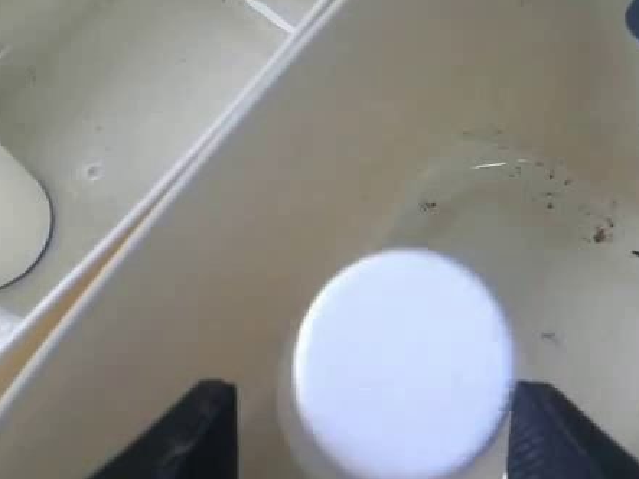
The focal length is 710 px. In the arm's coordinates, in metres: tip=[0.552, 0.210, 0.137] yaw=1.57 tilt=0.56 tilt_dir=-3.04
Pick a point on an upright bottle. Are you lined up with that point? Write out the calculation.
Upright bottle: at (400, 375)
Where the gripper would land: (377, 430)
Error right in the image ≈ 0.004 m
Error up in the image ≈ 0.009 m
Image right, in the arm's axes = (cos(yaw), sin(yaw)) = (cos(1.57), sin(1.57)) = (0.001, 1.000)
Image up, in the arm's axes = (-sin(yaw), cos(yaw)) = (-1.000, 0.001)
Move = error right × image right + error up × image up = 0.004 × (0.001, 1.000) + 0.009 × (-1.000, 0.001) = (-0.009, 0.004) m
Target = tip + move = (0.552, 0.210) + (-0.009, 0.004) = (0.543, 0.214) m
Distance to move = √((-0.009)² + 0.004²) = 0.010 m
Lined up (within 0.02 m)? 0.010 < 0.02, so yes
